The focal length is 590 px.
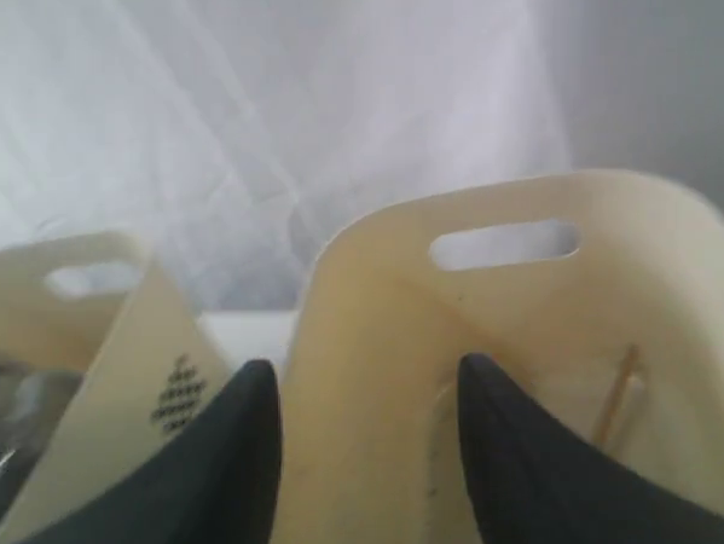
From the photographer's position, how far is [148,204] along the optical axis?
0.507 m

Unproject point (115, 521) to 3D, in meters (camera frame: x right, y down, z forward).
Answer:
(-0.026, 0.026, 0.064)

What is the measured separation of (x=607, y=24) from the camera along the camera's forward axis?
332mm

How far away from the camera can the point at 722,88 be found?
34.7 centimetres

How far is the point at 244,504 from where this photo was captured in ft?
0.329

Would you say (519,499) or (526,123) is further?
(526,123)

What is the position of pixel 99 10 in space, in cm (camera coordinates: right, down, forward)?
(-17.0, -17.0, 38.1)

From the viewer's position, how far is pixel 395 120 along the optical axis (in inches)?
15.69

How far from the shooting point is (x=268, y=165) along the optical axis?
454 mm

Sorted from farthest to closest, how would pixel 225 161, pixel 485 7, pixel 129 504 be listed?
pixel 225 161, pixel 485 7, pixel 129 504

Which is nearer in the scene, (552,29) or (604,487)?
(604,487)

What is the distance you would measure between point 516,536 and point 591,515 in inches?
0.40

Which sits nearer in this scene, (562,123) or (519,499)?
(519,499)

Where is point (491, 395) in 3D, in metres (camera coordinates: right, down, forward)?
(0.022, 0.021, 0.101)

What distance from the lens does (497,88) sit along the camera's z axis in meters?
0.371

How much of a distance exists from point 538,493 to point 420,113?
0.341 meters

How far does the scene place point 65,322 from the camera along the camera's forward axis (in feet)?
1.366

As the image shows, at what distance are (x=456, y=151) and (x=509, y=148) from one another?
0.116ft

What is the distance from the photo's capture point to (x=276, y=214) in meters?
0.495

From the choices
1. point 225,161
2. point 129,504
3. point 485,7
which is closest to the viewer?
point 129,504

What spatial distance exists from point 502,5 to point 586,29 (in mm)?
50

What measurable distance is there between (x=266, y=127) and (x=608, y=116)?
229 millimetres

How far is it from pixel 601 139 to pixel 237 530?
1.187 ft
